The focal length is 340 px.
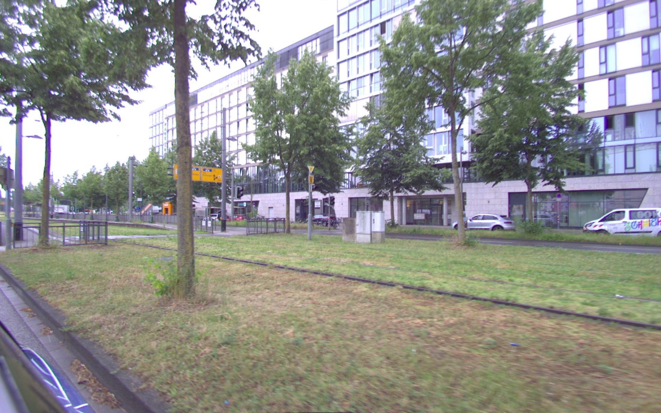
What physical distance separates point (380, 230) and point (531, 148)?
42.5 feet

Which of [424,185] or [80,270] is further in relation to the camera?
[424,185]

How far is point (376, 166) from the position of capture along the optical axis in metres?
28.8

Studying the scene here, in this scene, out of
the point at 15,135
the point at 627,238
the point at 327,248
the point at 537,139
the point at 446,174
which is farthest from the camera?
the point at 446,174

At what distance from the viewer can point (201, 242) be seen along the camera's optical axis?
607 inches

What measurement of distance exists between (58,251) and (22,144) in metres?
8.53

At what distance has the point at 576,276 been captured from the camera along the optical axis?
285 inches

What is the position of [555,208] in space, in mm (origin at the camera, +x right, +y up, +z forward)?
(21847, -254, 32557)

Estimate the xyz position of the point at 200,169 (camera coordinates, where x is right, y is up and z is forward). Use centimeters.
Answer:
(-1520, 430, 4184)

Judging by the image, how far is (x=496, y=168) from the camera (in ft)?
73.8

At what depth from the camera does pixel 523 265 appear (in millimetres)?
8440

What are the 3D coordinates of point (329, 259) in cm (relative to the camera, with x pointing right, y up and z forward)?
(13, -148, 964)

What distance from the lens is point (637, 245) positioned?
17673 mm

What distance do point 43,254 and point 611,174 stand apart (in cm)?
3891

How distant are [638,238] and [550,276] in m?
16.4

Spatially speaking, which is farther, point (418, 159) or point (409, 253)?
point (418, 159)

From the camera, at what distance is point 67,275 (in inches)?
279

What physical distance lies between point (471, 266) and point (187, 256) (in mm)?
8226

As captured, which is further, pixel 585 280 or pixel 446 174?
pixel 446 174

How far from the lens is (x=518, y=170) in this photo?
22731 millimetres

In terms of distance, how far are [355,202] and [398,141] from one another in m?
20.8

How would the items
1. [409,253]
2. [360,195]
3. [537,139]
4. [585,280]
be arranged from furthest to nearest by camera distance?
[360,195] → [537,139] → [409,253] → [585,280]

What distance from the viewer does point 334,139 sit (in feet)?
64.8
